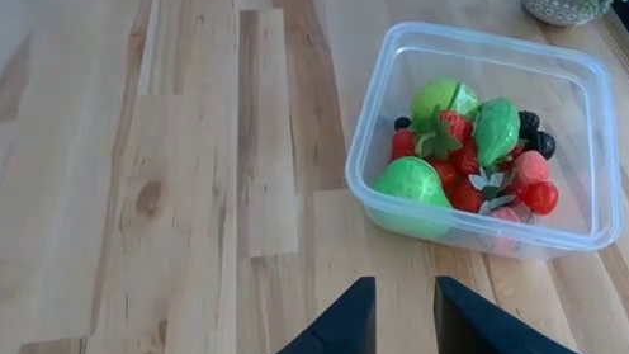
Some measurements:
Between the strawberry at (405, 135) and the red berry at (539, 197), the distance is 11.1 centimeters.
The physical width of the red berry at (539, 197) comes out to 2.4 centimeters.
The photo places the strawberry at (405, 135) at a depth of 32.0 centimeters.
